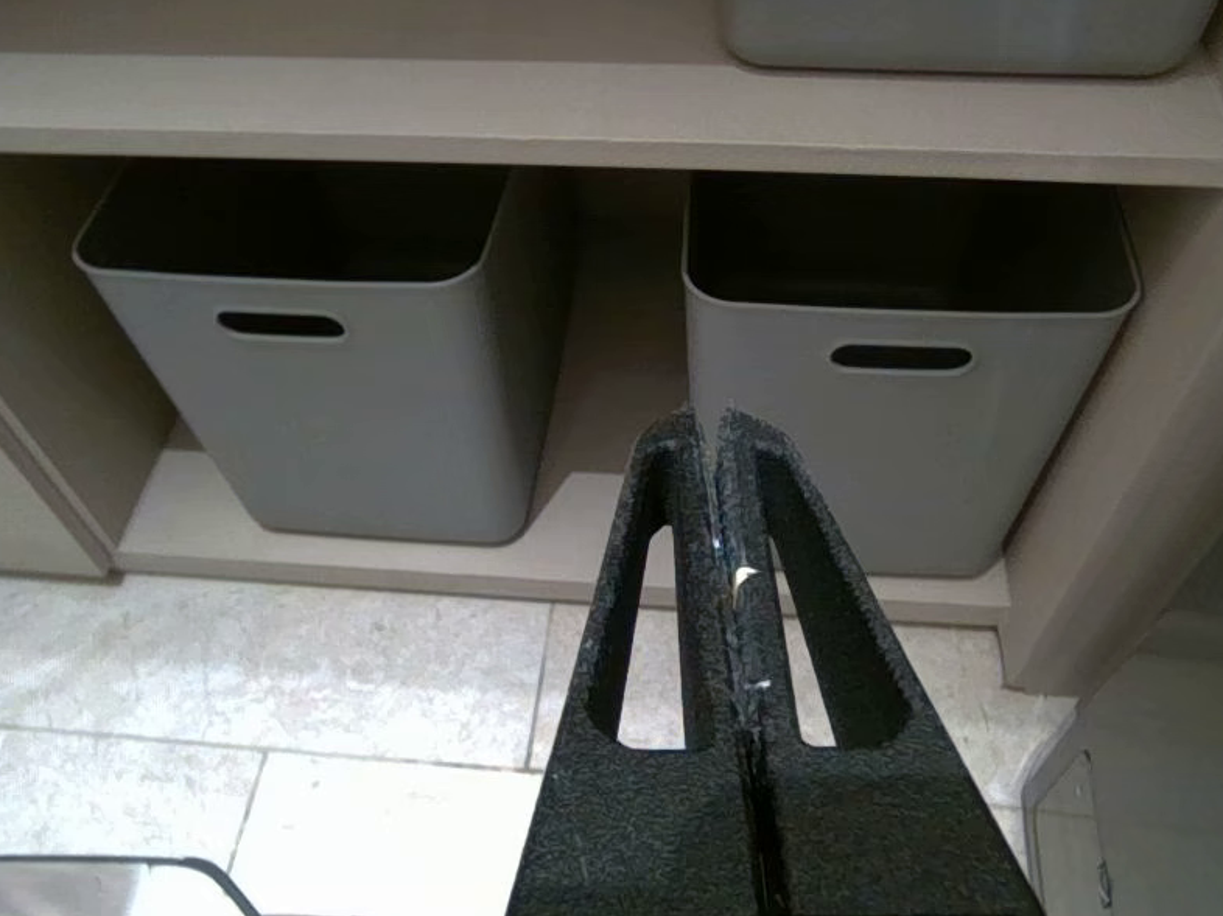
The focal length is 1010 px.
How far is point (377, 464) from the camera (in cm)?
72.6
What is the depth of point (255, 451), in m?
0.73
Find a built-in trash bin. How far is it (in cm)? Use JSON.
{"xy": [939, 325], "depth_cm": 54.9}
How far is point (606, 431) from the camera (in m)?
0.88
